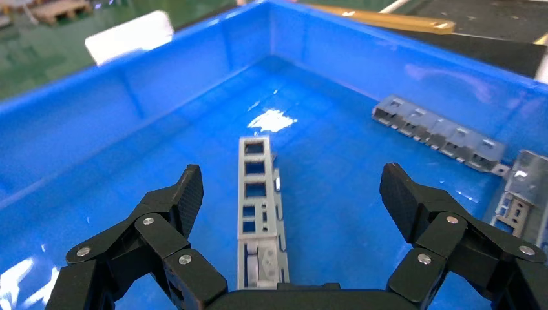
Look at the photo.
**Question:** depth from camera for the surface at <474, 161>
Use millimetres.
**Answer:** about 239 mm

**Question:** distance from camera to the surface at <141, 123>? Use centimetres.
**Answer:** about 28.3 cm

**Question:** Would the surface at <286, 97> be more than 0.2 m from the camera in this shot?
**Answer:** yes

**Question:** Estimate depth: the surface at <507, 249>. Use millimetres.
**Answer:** about 92 mm

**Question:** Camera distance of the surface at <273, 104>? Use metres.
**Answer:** about 0.306 m

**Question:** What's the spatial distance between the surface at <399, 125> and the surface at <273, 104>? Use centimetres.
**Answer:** about 13.0 cm

